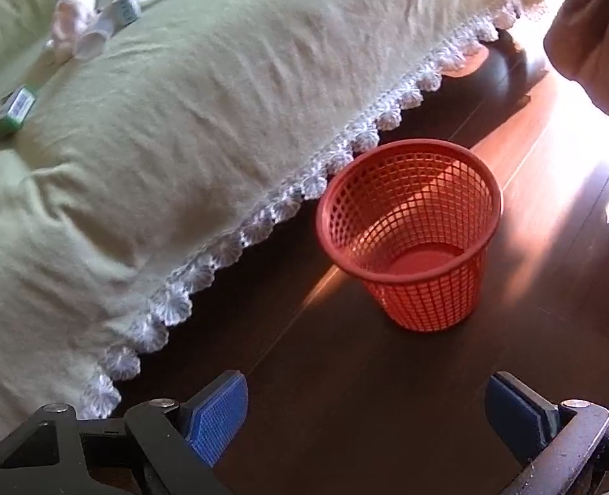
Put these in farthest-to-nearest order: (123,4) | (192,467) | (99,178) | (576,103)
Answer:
1. (576,103)
2. (123,4)
3. (99,178)
4. (192,467)

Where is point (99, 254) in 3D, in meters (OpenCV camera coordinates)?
(-0.229, 0.006, 0.503)

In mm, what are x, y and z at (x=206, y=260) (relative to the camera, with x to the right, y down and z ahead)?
(-131, 16, 637)

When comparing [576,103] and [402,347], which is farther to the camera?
[576,103]

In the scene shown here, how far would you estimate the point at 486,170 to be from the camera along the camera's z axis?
1.685 ft

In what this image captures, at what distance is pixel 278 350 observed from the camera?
0.692m

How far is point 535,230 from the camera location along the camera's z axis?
0.645 meters

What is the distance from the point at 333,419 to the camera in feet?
1.974

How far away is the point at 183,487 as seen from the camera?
0.065m

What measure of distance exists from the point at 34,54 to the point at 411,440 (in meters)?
0.889

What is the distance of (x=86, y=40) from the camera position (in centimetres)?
54.0

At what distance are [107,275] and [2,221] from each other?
0.454 ft

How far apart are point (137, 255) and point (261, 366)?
0.836 feet

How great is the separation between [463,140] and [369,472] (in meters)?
0.568

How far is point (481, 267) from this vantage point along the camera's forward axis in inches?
21.86

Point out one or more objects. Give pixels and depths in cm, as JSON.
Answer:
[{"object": "green box", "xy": [9, 114], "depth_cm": 54.9}]

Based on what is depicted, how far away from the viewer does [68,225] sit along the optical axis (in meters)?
0.464

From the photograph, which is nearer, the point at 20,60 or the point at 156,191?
the point at 156,191
